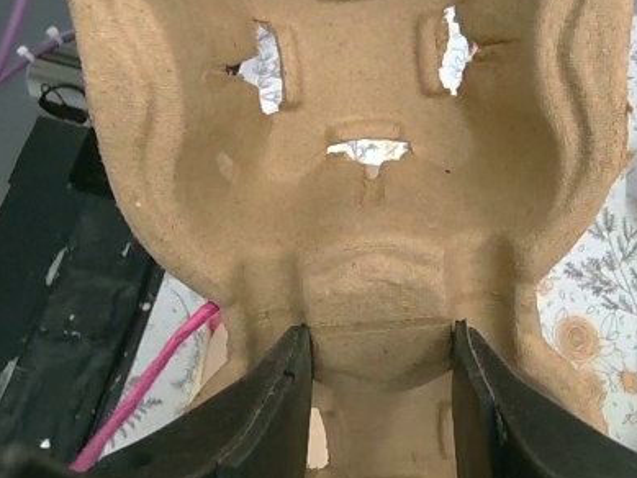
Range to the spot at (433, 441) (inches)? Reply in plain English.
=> Looking through the camera, the spot at (433, 441) is about 6.2in away.
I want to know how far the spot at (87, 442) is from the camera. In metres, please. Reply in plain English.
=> Measured from the camera, the spot at (87, 442) is 0.458m away.
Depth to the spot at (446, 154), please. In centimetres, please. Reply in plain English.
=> The spot at (446, 154) lies at roughly 15.8cm from the camera.
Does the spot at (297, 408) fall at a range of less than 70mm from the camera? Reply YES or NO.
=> NO.
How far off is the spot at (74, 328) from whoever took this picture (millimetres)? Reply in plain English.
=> The camera is separated from the spot at (74, 328) by 490mm.
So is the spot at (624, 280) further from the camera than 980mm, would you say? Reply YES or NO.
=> NO.
